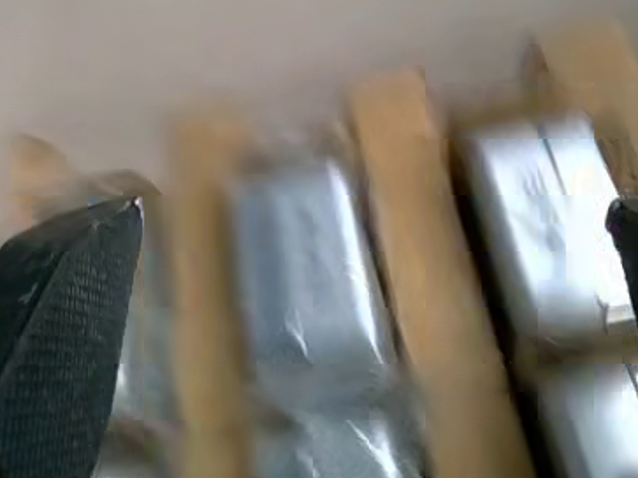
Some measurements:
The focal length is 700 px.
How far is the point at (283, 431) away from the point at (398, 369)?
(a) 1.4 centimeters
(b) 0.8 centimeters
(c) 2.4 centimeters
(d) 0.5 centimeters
c

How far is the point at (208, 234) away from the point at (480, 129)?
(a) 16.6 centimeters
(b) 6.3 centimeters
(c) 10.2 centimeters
b

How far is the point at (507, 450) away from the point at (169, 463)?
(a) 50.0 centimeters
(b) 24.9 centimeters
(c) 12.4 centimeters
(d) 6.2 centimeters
d

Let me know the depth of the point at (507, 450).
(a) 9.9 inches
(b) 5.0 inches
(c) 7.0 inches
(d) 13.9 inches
b

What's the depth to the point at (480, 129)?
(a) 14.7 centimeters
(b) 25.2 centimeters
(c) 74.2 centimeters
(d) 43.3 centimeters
a

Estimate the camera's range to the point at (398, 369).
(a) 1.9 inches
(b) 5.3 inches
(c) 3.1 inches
b

